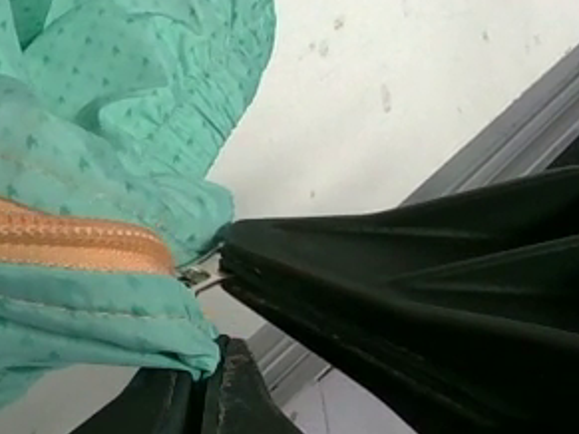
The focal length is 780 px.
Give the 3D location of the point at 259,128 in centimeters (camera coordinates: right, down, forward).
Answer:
(-1.4, -3.9, 35.3)

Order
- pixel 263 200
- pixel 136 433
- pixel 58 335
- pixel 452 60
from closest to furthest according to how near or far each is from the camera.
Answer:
pixel 136 433, pixel 58 335, pixel 263 200, pixel 452 60

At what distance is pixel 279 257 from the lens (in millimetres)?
146

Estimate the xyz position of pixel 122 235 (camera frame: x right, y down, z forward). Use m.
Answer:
(-0.025, 0.003, 0.118)

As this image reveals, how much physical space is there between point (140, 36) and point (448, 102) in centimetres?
25.2

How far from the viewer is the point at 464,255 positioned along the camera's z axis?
154mm

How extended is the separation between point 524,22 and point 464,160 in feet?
0.31

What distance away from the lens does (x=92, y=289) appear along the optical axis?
11.5 cm

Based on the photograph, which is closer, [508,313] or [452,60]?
[508,313]

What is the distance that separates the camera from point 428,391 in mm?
130

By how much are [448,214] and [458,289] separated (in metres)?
0.02

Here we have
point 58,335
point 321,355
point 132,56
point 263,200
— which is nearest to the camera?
point 58,335

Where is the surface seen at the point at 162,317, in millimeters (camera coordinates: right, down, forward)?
(-20, 16, 120)

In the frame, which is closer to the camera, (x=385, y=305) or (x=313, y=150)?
(x=385, y=305)

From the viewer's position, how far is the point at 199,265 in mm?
145

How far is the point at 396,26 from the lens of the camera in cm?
40.7

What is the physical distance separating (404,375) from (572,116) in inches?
17.76

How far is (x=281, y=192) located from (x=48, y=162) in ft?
0.77

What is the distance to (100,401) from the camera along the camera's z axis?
0.32m

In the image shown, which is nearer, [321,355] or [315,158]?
[321,355]

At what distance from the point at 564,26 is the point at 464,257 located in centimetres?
41.2

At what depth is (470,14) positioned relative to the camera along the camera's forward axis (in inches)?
17.64

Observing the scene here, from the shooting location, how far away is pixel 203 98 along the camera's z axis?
23.9 centimetres
